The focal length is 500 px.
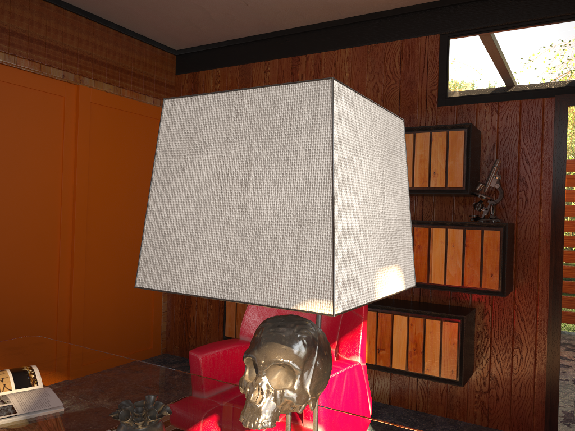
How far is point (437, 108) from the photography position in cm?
311

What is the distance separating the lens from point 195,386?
64.2 inches

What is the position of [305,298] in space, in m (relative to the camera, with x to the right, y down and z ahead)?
(0.02, 0.10, 0.57)

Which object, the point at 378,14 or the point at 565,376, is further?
the point at 565,376

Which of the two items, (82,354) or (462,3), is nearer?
(82,354)

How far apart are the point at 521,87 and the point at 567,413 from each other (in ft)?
6.83

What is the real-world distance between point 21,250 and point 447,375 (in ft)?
8.84

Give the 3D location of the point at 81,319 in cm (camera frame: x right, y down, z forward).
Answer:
(-146, 73, 352)

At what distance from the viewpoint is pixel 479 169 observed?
2.95m

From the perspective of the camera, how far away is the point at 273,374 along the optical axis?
74cm

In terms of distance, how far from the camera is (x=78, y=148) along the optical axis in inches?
136

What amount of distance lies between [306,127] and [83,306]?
3.37m

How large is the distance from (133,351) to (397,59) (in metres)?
2.95

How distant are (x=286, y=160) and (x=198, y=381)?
128 cm

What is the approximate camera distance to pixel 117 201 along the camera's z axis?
149 inches

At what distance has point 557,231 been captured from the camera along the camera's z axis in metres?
2.76

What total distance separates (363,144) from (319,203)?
0.13 metres

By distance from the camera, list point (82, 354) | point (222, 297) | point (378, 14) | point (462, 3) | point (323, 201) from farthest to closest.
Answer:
point (378, 14), point (462, 3), point (82, 354), point (222, 297), point (323, 201)

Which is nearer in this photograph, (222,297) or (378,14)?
(222,297)

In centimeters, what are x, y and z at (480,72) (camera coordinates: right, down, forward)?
(117, -86, 301)

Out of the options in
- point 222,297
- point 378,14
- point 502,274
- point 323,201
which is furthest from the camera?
point 378,14

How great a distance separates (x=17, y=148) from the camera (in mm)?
3133

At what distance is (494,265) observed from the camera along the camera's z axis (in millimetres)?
2630
